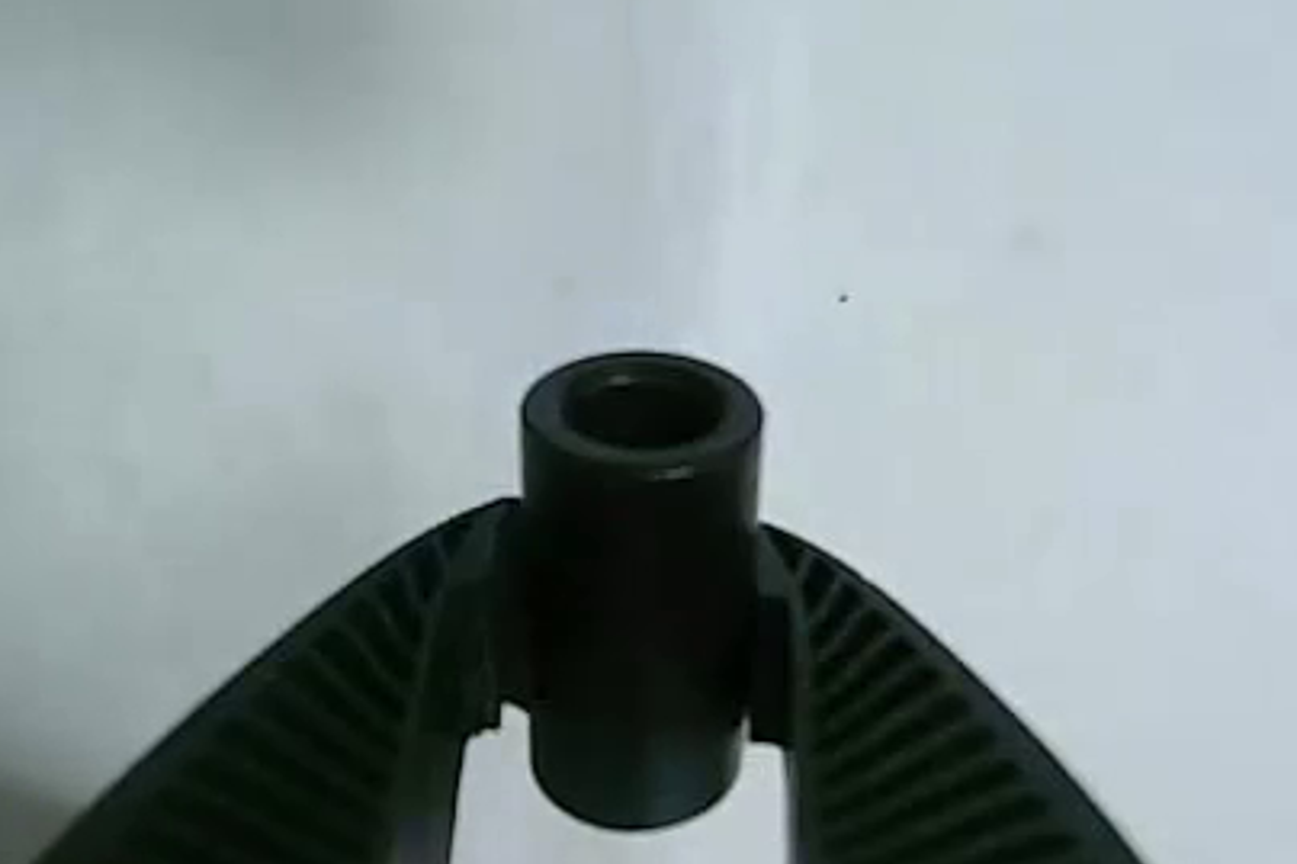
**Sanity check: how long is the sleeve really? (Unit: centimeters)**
4.5 cm

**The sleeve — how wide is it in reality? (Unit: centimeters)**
2.3 cm

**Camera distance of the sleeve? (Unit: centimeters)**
13.0 cm

